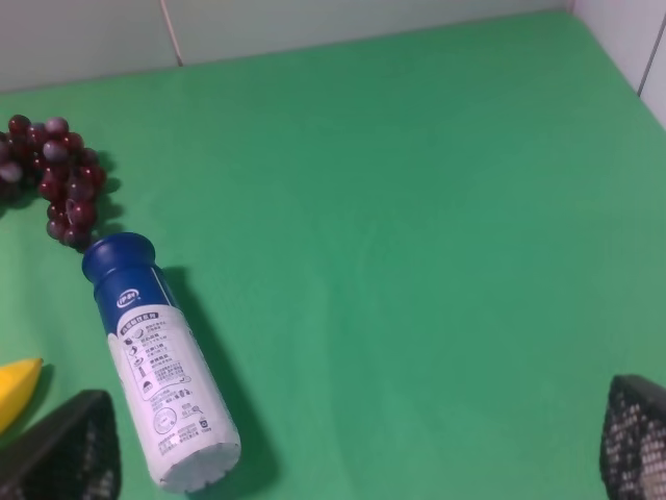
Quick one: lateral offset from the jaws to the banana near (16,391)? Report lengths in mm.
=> Laterally, the banana near (16,391) lies away from the gripper tips by 192mm left.
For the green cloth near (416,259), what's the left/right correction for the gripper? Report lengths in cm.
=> The left/right gap between the gripper fingers and the green cloth near (416,259) measures 5.8cm right.
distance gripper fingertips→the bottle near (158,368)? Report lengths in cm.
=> The gap from the gripper tips to the bottle near (158,368) is around 25.6cm.
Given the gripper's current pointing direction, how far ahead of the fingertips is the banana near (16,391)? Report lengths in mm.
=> The gripper's remaining advance to be level with the banana near (16,391) is 221mm.
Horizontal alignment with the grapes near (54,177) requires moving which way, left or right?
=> The grapes near (54,177) lies to the gripper's left.
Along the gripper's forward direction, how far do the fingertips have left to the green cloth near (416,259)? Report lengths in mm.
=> Measured along the approach axis, the fingertips are short of the green cloth near (416,259) by 311mm.
